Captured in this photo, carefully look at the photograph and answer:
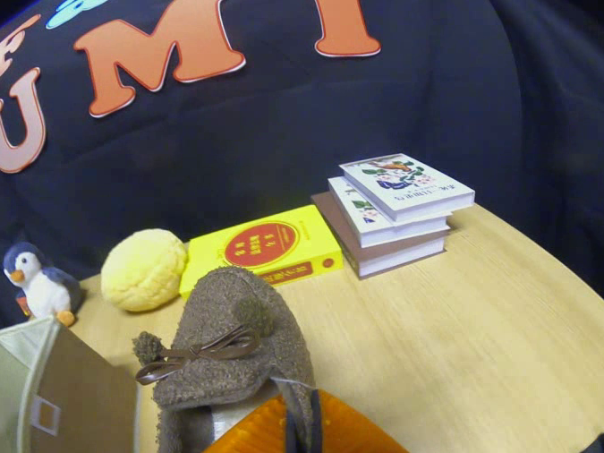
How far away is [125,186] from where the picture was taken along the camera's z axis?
0.61m

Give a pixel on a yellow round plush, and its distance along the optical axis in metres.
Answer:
(143, 269), 0.391 metres

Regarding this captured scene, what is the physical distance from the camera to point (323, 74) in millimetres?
576

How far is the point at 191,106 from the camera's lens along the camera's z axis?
551 mm

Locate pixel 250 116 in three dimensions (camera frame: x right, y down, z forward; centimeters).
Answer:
(-11.1, -27.8, 59.5)

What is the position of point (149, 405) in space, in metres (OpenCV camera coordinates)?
(-0.190, 0.239, 0.256)

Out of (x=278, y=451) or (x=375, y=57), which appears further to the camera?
(x=375, y=57)

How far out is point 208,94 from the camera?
54.7 cm

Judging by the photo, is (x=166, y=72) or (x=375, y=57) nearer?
(x=166, y=72)

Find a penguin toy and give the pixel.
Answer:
(38, 285)

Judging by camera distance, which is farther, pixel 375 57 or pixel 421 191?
pixel 375 57

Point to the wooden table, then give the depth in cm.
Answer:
(484,342), 26.5 cm

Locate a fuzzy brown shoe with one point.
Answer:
[236, 347]

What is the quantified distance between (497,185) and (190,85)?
88.8 cm

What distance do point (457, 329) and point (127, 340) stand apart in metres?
0.48

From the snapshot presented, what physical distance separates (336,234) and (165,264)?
0.921 ft

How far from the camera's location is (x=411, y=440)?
178 mm

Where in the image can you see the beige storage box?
(38, 408)

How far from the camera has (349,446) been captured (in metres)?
0.07

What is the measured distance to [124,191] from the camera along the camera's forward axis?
61.2cm

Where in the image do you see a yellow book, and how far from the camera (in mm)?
(265,251), 469 mm

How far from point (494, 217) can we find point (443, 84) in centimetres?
43.2

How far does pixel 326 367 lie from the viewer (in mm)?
285
